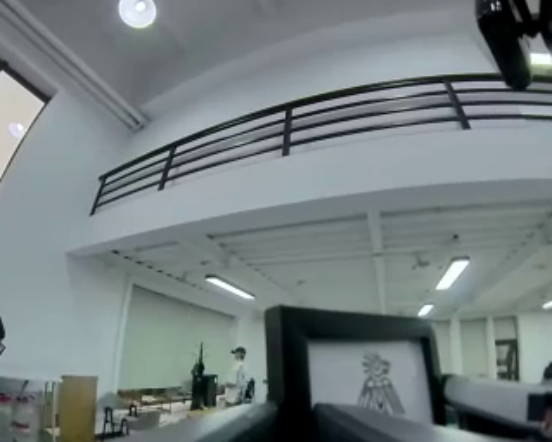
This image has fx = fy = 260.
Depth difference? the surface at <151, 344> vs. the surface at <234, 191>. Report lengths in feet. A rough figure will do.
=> About 7 ft further away.
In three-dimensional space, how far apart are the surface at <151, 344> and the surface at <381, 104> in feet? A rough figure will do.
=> Straight line: 17 ft.
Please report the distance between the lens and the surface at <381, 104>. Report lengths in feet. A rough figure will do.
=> Approximately 8 ft.
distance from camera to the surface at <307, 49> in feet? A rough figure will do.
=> It's about 11 ft away.
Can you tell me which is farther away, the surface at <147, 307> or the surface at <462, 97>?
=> The farther one is the surface at <147, 307>.
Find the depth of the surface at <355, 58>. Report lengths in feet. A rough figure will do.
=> Close to 10 ft.
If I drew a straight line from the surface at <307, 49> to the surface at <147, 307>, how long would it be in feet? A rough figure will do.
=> The distance is about 16 ft.
